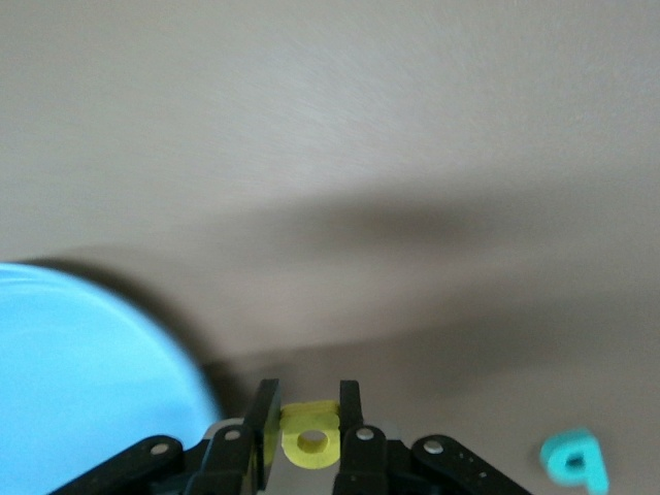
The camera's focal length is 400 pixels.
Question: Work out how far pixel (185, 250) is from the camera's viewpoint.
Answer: 19.4 cm.

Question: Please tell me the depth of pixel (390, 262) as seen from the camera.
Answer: 18.8 cm.

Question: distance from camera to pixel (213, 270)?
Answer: 19.5 cm.

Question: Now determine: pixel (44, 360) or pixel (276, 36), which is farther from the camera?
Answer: Pixel (44, 360).

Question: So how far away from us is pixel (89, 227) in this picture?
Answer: 19.5 cm.

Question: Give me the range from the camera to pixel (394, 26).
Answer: 16.7 cm.

